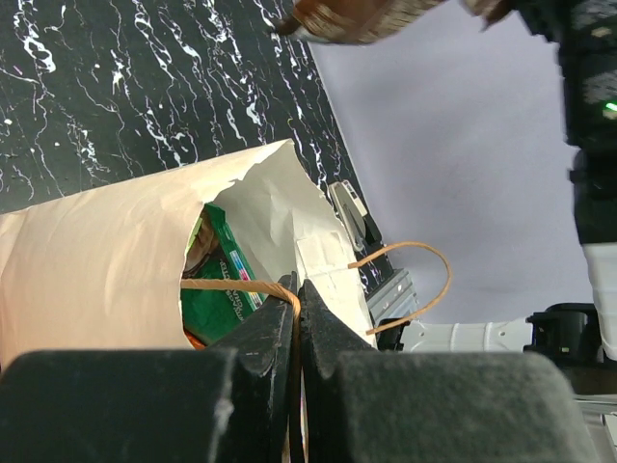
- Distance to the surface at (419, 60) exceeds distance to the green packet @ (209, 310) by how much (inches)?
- Just about 14.8 inches.
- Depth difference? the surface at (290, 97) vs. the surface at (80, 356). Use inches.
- It's 28.0 inches deeper.
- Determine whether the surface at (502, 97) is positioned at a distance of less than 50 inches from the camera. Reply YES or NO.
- YES.
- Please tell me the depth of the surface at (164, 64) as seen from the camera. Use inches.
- Depth: 22.0 inches.
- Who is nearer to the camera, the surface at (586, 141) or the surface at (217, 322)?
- It's the surface at (586, 141).
